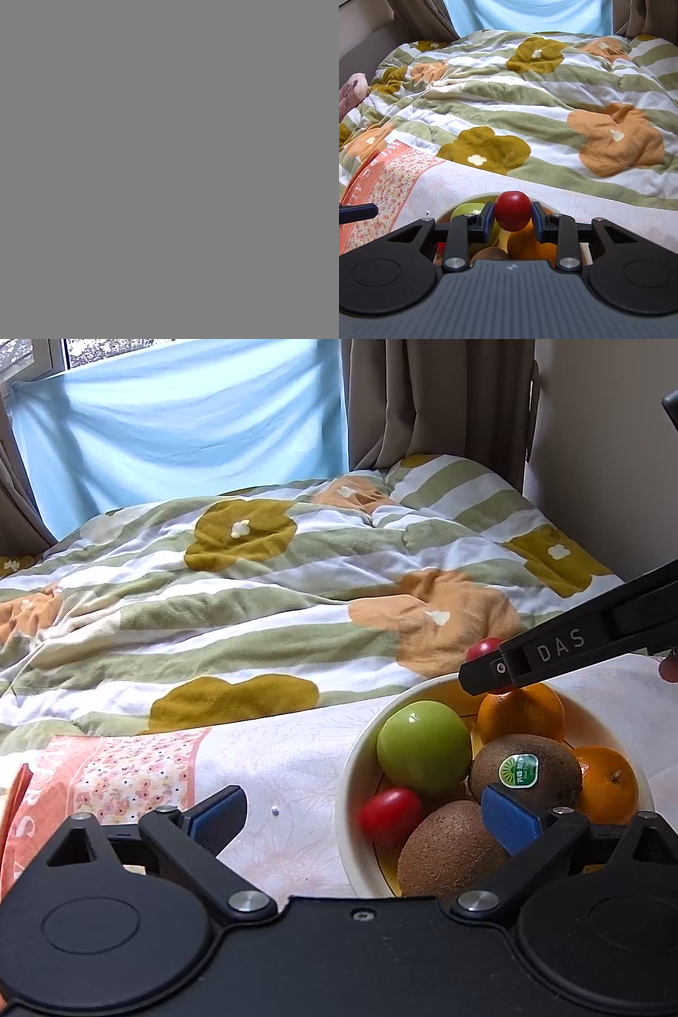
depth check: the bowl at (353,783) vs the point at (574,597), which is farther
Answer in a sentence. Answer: Of the bowl at (353,783) and the point at (574,597), the camera is farther from the point at (574,597).
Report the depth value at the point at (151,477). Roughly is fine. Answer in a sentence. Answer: From the viewpoint of this photo, the point at (151,477) is 112 centimetres away.
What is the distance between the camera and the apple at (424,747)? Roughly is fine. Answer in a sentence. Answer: The apple at (424,747) appears at a camera distance of 20 centimetres.
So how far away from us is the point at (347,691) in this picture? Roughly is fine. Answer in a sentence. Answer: The distance between the lens and the point at (347,691) is 52 centimetres.
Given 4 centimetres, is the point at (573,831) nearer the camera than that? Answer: Nope
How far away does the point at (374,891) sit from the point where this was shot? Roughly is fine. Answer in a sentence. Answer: Measured from the camera, the point at (374,891) is 17 centimetres away.
